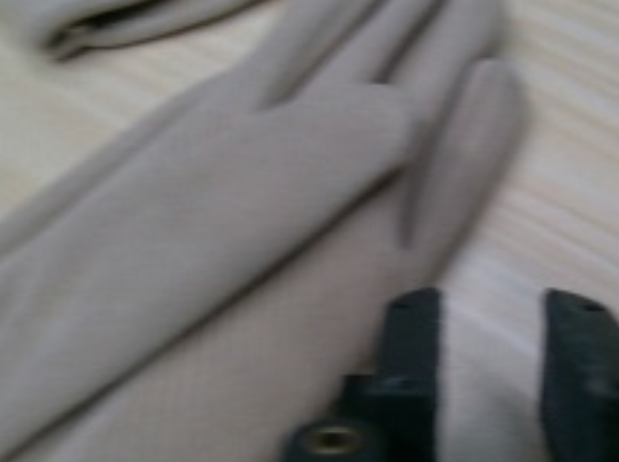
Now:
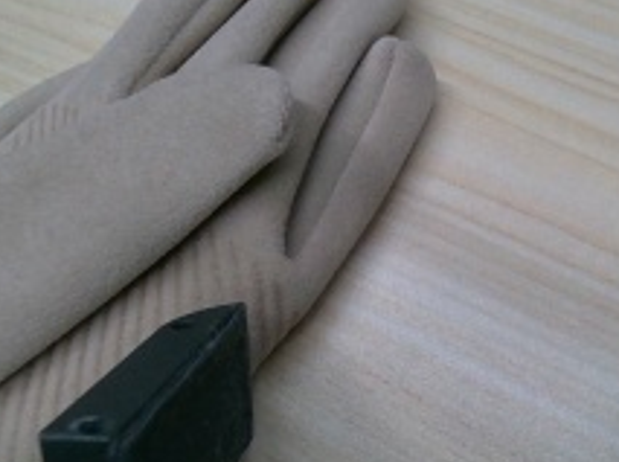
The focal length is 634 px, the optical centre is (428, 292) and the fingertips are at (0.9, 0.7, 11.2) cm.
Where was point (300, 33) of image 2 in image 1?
[412, 54]
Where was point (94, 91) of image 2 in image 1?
[243, 101]
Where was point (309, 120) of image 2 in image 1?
[425, 134]
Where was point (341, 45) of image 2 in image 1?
[447, 66]
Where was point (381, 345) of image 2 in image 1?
[468, 330]
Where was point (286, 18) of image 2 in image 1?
[400, 41]
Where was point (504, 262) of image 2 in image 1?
[575, 267]
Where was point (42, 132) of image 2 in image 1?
[200, 134]
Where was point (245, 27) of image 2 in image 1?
[368, 49]
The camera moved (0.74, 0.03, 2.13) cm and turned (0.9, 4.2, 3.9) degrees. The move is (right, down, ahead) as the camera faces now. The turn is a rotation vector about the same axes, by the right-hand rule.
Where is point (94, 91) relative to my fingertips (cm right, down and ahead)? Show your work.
Match in image 1: (243, 101)
Lens distortion: small
With the camera's turn undone = (243, 101) rotated by (-0.9, -4.2, -3.9) degrees = (180, 122)
Parallax in x = 180 - 94 = 86 px
Pixels from centre = 180 - 428 = -248 px
Depth = (focal length * move right - pixels from centre * move ahead) / parallax = (634 * 0.74 - (-248) * 2.13) / 86 = (469.16 - (-528.24)) / 86 = 997.4 / 86 = 11.6 cm
Right of the camera = (x - centre x) * depth / focal length = (94 - 428) * 11.6 / 634 = -6.1 cm
Down from the camera = (y - centre y) * depth / focal length = (91 - 292) * 11.6 / 634 = -3.7 cm
From the fingertips = (right, down, depth) - fingertips = (-6.1, -3.7, 11.6) - (0.9, 0.7, 11.2) = (-7.0, -4.4, 0.4) cm
Would the fingertips close on that exact spot? no
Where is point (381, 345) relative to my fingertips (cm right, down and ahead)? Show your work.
Match in image 1: (468, 330)
Lens distortion: small
With the camera's turn undone = (468, 330) rotated by (-0.9, -4.2, -3.9) degrees = (424, 339)
Parallax in x = 424 - 381 = 43 px
Pixels from centre = 424 - 428 = -4 px
Depth = (focal length * move right - pixels from centre * move ahead) / parallax = (634 * 0.74 - (-4) * 2.13) / 43 = (469.16 - (-8.52)) / 43 = 477.68 / 43 = 11.1 cm
Right of the camera = (x - centre x) * depth / focal length = (381 - 428) * 11.1 / 634 = -0.8 cm
Down from the camera = (y - centre y) * depth / focal length = (345 - 292) * 11.1 / 634 = 0.9 cm
From the fingertips = (right, down, depth) - fingertips = (-0.8, 0.9, 11.1) - (0.9, 0.7, 11.2) = (-1.7, 0.2, -0.1) cm
Would the fingertips close on that exact spot? yes
